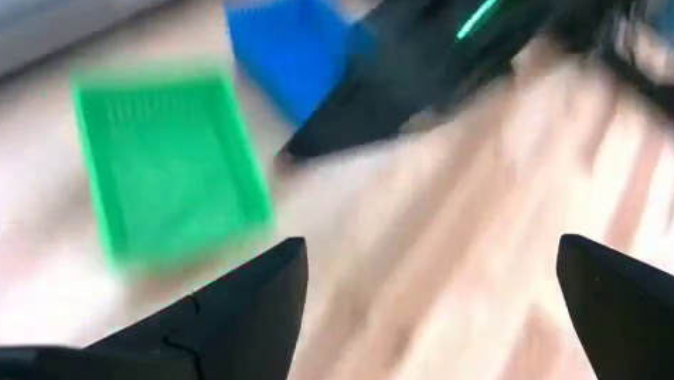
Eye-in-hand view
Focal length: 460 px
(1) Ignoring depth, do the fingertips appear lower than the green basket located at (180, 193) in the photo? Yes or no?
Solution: yes
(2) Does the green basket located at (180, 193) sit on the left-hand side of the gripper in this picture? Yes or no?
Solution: yes
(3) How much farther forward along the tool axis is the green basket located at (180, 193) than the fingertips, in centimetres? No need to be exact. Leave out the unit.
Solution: 27
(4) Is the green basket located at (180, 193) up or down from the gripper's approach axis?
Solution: down
